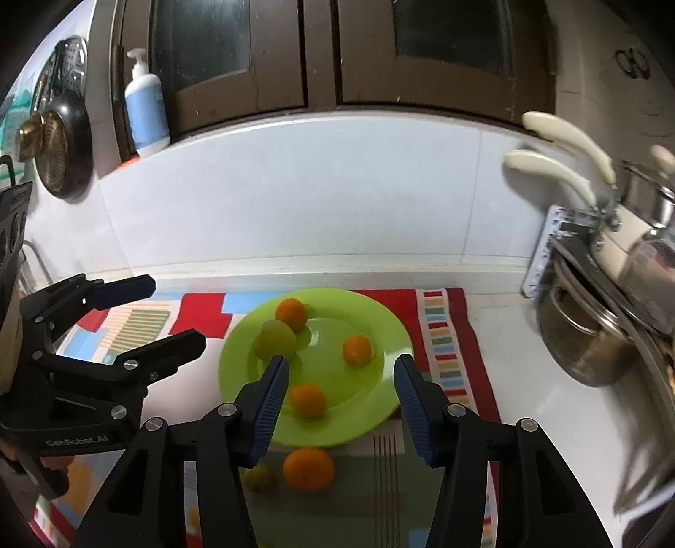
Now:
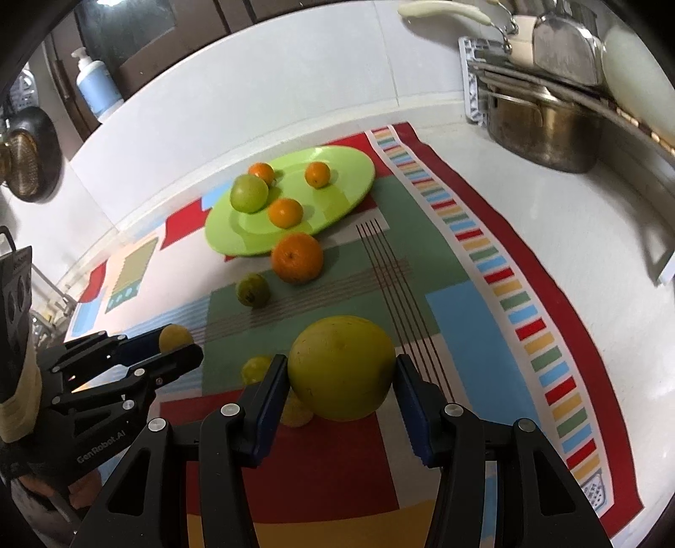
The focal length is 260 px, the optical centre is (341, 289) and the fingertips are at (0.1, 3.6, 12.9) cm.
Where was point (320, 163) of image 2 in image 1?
[362, 339]
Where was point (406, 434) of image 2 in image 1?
out of view
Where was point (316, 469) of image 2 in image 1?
out of view
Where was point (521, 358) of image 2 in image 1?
out of view
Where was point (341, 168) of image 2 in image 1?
[380, 346]
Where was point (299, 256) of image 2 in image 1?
[312, 480]
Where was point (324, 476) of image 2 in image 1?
out of view
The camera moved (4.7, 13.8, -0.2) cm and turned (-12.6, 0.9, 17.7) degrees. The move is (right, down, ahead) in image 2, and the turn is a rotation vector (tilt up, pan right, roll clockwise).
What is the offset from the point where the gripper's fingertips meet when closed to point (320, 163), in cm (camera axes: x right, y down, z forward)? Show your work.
Same point in image 1: (362, 339)
Lens distortion: too large to triangulate
Depth ~ 28.2 cm
Right of the camera ~ -2.5 cm
Down from the camera ~ -15.0 cm
From the fingertips = (right, down, depth) - fingertips = (-2.5, -15.0, 28.2) - (0.1, 3.6, 12.9) = (-2.6, -18.6, 15.3) cm
If I closed now, would that point be between the fingertips? no
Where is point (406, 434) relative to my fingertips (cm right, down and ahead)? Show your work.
Same point in image 1: out of view, so can't triangulate
Depth ~ 13.0 cm
Right of the camera ~ 3.7 cm
Down from the camera ~ 8.3 cm
From the fingertips = (right, down, depth) - fingertips = (3.7, 8.3, 13.0) - (0.1, 3.6, 12.9) = (3.6, 4.7, 0.1) cm
If I closed now, would that point be between the fingertips? no
